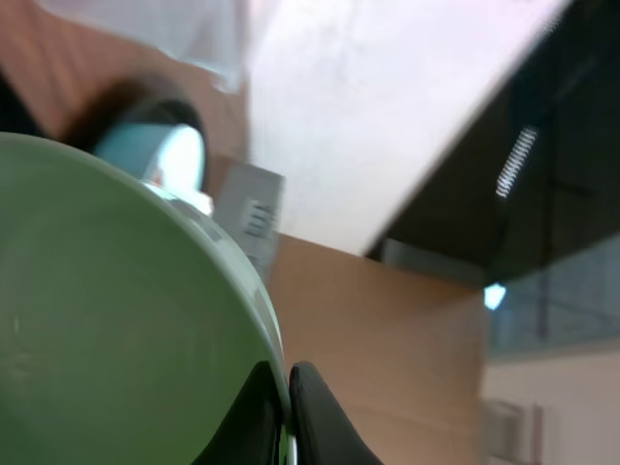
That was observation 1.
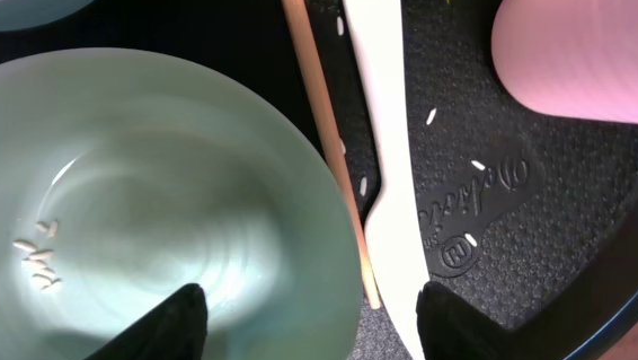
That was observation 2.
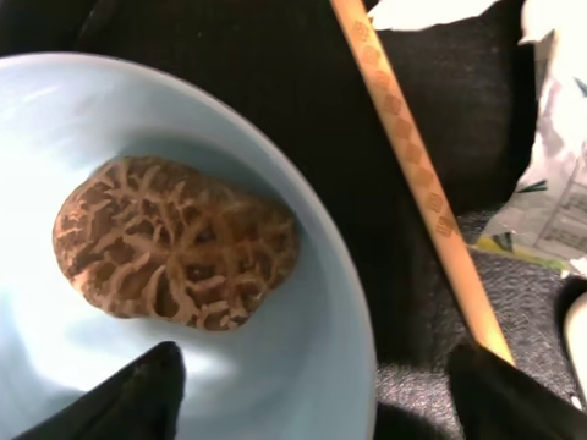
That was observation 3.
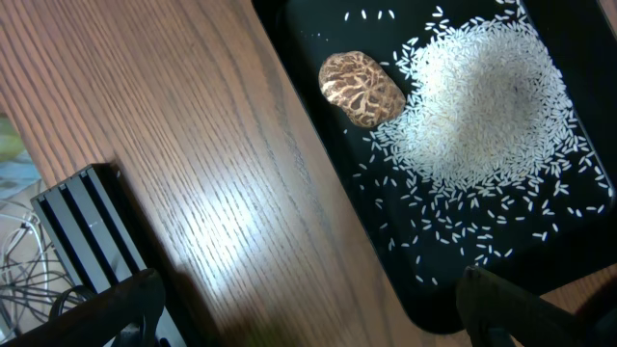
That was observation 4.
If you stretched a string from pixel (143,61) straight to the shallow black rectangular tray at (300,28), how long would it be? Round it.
Roughly 13 cm in a straight line.
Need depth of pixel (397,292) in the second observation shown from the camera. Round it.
Around 15 cm.
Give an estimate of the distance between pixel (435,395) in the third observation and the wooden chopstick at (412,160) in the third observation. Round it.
roughly 7 cm
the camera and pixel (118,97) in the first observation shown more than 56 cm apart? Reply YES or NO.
NO.
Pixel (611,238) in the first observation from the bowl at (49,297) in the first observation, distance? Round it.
266 cm or so.
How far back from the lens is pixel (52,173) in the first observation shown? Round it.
Roughly 10 cm from the viewpoint.
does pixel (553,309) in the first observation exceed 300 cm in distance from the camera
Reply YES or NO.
NO.
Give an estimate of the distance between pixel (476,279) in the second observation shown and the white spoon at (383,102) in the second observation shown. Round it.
roughly 9 cm
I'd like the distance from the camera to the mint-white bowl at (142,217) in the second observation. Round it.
About 12 cm from the camera.
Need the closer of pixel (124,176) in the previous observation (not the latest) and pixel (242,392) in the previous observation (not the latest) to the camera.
The nearer one is pixel (124,176) in the previous observation (not the latest).
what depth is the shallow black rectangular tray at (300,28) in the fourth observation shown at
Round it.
The shallow black rectangular tray at (300,28) in the fourth observation shown sits about 24 cm away.
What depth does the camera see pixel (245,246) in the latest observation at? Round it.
Somewhere near 25 cm.
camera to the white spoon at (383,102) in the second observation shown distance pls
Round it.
It's 14 cm away.
